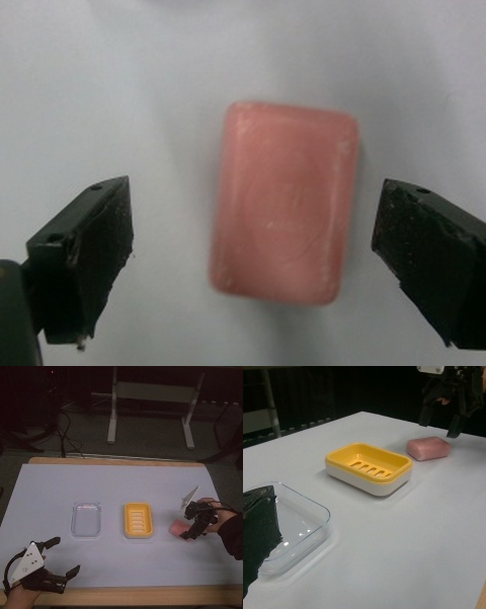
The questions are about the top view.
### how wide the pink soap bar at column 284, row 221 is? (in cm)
Just about 5.1 centimeters.

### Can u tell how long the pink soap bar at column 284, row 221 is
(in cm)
It measures roughly 7.5 centimeters.

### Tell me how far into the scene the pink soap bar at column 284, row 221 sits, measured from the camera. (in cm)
Looks like 12.4 centimeters.

